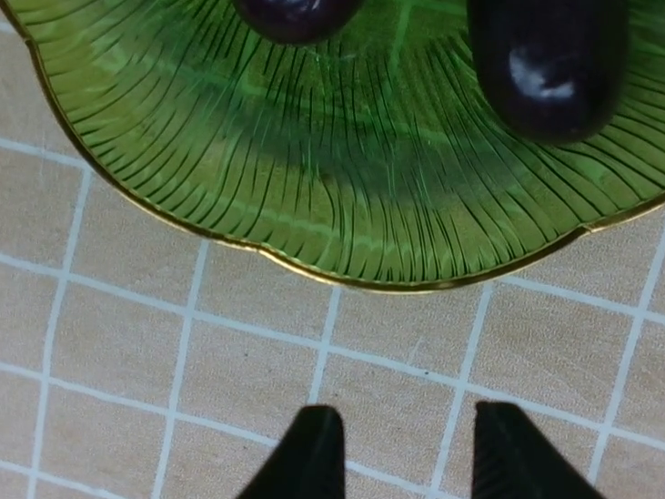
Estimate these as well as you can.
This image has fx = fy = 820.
Query: Is the spot at pixel x=235, y=152 at less than 0.2 m from the camera? Reply YES or NO.
Result: NO.
Query: Is the spot at pixel x=287, y=447 at less than 0.045 m from the camera? Reply YES or NO.
Result: NO.
Query: Is the spot at pixel x=154, y=454 at less than 0.2 m from the camera? Reply YES or NO.
Result: NO.
Query: Is the spot at pixel x=518, y=241 at less than 0.13 m from the camera? Reply YES or NO.
Result: NO.
Query: Is the spot at pixel x=29, y=253 at less than 0.2 m from the camera? Reply YES or NO.
Result: NO.
Query: Is the spot at pixel x=258, y=281 at less than 0.5 m from the camera? Reply YES or NO.
Result: YES.
